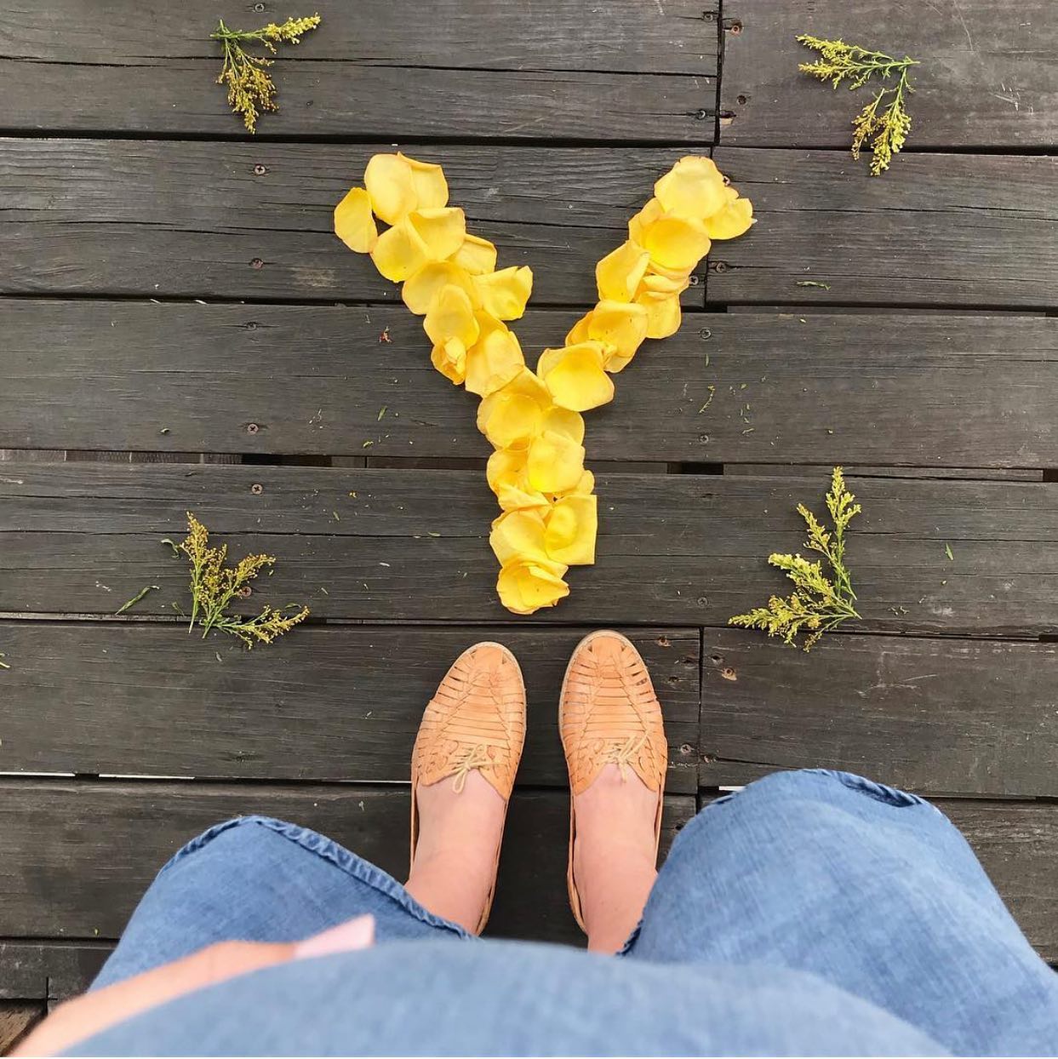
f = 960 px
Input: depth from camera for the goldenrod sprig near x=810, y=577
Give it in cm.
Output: 81.1 cm
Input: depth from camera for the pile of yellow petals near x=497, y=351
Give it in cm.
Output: 78.5 cm
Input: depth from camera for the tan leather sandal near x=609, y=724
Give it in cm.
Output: 82.1 cm
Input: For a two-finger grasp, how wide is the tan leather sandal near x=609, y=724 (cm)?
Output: 9.1 cm
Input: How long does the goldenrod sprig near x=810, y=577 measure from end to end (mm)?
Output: 147 mm
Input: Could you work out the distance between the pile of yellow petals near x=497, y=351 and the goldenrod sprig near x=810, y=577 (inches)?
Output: 12.8 in
